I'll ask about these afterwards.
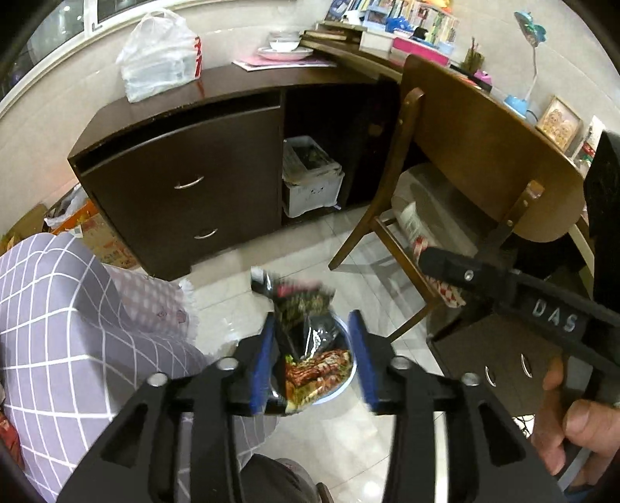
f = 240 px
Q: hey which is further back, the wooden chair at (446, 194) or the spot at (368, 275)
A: The spot at (368, 275) sits farther back.
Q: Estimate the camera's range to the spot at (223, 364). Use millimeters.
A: Around 75mm.
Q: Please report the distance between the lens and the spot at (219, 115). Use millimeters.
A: About 458mm.
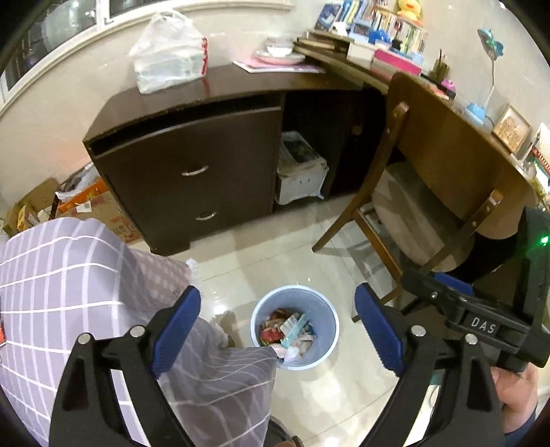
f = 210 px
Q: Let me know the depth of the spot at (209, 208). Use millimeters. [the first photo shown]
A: Close to 684mm.
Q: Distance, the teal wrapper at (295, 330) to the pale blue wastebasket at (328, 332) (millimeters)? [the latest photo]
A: About 138mm.
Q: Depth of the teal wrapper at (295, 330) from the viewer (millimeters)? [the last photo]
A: Maybe 666mm.
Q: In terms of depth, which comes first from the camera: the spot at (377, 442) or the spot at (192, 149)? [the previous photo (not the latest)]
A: It's the spot at (192, 149).
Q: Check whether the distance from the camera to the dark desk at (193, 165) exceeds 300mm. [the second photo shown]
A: yes
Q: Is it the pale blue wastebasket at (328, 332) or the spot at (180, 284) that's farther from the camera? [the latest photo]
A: The pale blue wastebasket at (328, 332).
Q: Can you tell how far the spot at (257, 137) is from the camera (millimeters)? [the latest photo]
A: I'd say 587mm.
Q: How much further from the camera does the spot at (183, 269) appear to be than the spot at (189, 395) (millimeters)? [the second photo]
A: My estimate is 326mm.
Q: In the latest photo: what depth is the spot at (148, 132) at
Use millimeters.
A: It's 428mm away.
